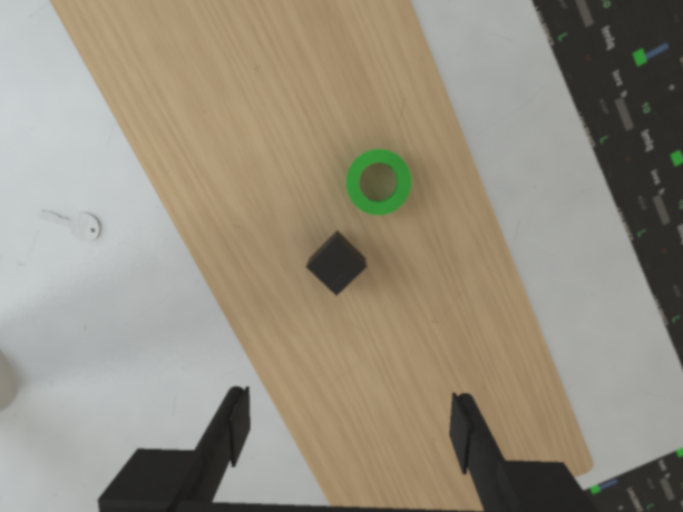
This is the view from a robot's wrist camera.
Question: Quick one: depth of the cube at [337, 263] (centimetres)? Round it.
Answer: 35cm

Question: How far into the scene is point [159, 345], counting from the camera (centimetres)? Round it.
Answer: 40cm

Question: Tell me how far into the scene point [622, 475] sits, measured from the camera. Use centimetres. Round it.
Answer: 131cm

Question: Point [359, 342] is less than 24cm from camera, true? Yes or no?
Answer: no

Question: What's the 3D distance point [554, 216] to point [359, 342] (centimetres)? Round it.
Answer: 21cm

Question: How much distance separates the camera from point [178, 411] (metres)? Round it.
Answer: 0.42m

